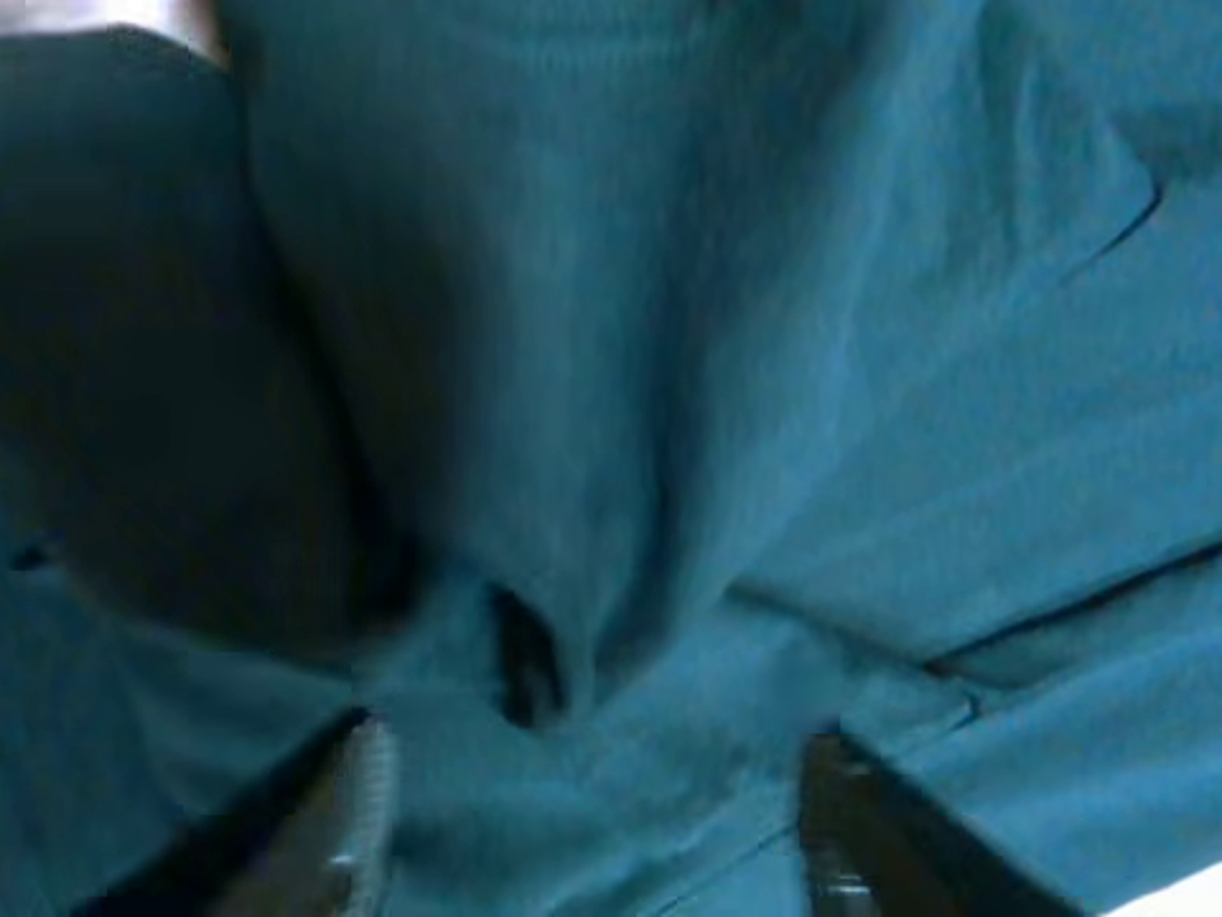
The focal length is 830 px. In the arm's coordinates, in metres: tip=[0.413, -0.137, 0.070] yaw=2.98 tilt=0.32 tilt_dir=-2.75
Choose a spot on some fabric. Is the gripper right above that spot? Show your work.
Fabric: pixel (627, 383)
Spot straight below the gripper: (502, 548)
Error right in the picture ≈ 0.023 m
Error up in the picture ≈ 0.030 m
Picture right, in the arm's axes = (cos(yaw), sin(yaw)) = (cos(2.98), sin(2.98)) = (-0.987, 0.161)
Picture up, in the arm's axes = (-sin(yaw), cos(yaw)) = (-0.161, -0.987)
Move = error right × picture right + error up × picture up = 0.023 × (-0.987, 0.161) + 0.030 × (-0.161, -0.987) = (-0.028, -0.026) m
New position = tip + move = (0.413, -0.137) + (-0.028, -0.026) = (0.385, -0.163) m
Distance to move = √((-0.028)² + (-0.026)²) = 0.038 m
Lined up (within 0.02 m)? 0.038 ≥ 0.02, so no
